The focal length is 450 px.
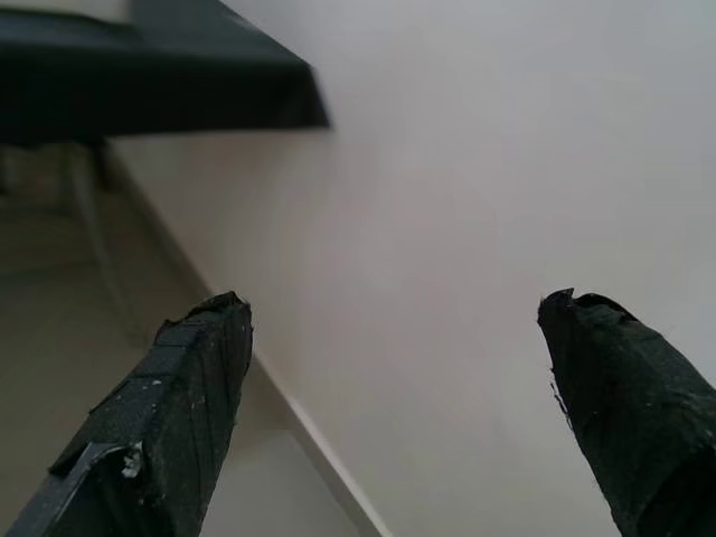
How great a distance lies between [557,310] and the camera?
9.6cm

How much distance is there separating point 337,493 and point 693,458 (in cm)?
87.8

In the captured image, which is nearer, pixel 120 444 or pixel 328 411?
pixel 120 444

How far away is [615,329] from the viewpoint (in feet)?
0.27

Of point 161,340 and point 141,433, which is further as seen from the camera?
point 161,340

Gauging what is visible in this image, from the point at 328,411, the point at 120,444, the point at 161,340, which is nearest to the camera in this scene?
the point at 120,444

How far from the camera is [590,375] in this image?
3.25 inches

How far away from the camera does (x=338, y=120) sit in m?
0.60

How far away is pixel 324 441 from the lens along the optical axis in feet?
2.79

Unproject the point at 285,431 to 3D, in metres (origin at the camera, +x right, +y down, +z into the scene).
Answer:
(-0.147, 0.330, 0.893)

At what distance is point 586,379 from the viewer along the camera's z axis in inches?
3.29

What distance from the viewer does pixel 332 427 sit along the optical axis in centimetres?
82.2

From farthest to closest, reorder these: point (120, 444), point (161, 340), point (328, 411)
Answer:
point (328, 411), point (161, 340), point (120, 444)

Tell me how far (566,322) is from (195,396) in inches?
2.83

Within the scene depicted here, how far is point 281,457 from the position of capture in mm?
849

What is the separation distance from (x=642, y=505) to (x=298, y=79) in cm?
62.8

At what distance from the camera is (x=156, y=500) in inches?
2.41

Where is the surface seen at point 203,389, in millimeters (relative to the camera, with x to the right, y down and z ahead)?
(-27, 21, 77)

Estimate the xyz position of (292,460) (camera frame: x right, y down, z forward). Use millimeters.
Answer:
(-128, 371, 853)

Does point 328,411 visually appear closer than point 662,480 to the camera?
No

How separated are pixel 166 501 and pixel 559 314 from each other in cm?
8.0

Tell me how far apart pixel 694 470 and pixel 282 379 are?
88.9 cm
